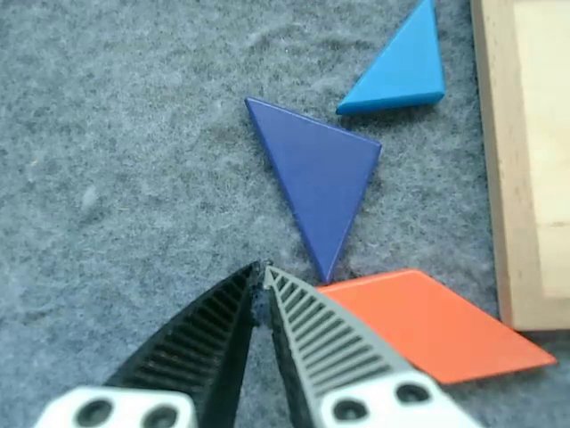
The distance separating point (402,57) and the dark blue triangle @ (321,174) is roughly 0.045 m.
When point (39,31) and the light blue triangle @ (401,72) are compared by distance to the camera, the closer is the light blue triangle @ (401,72).
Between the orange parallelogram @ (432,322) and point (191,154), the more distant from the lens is point (191,154).
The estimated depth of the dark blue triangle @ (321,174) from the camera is 0.126 m.
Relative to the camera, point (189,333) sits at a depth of 0.095 m.
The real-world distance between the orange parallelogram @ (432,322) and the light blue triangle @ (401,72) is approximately 0.077 m.
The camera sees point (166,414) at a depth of 0.070 m.
